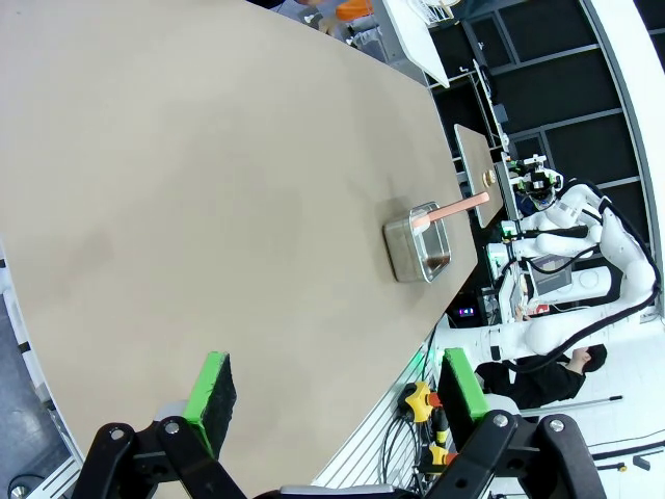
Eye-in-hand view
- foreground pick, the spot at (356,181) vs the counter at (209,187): The counter at (209,187).
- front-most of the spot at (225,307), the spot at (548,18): The spot at (225,307).
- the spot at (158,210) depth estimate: 0.289 meters.
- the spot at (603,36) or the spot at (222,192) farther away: The spot at (603,36).
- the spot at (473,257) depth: 1.125 meters.
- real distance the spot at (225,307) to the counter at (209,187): 0.113 meters.
